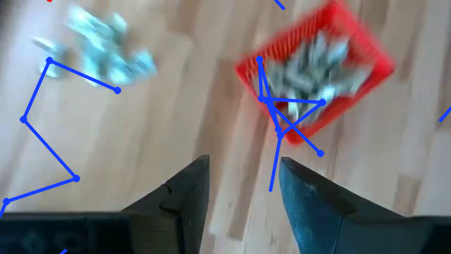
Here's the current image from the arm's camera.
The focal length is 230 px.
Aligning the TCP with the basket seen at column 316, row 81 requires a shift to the right.
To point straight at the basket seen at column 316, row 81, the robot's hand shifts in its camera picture up.
